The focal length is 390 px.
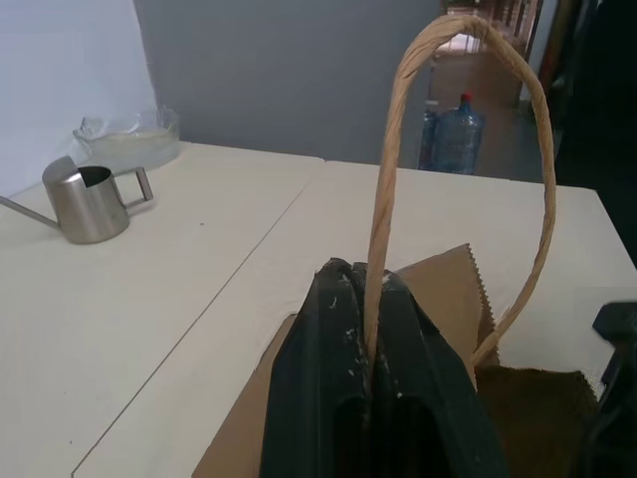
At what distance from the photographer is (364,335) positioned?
0.066 meters

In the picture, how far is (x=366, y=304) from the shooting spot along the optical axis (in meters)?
0.069

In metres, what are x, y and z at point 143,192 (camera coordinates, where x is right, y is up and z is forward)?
(-0.229, 0.064, 0.510)

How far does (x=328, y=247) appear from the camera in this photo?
1.474 ft

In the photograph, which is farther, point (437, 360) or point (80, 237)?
point (80, 237)

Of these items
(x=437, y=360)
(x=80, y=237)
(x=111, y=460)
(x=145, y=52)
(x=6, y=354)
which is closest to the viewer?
(x=437, y=360)

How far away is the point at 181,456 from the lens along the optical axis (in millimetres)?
255

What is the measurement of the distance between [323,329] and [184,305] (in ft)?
1.112

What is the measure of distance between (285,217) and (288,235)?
41 mm

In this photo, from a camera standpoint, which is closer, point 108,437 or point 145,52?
point 108,437

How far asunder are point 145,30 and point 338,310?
2.704ft

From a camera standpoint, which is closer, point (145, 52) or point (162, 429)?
point (162, 429)

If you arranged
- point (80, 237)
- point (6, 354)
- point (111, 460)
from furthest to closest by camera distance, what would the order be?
1. point (80, 237)
2. point (6, 354)
3. point (111, 460)

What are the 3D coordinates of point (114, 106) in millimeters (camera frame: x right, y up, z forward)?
(-370, 246, 705)

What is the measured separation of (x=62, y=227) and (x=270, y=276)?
0.866 ft

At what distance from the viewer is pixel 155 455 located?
25.6cm

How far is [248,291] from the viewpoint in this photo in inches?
15.39

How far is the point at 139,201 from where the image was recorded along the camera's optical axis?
20.44 inches

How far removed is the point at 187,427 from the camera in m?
0.272

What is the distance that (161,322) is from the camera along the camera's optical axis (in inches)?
14.03

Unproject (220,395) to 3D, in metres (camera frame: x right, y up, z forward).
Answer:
(-0.074, -0.115, 0.293)

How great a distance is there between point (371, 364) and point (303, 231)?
417mm

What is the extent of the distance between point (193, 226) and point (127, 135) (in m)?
0.272
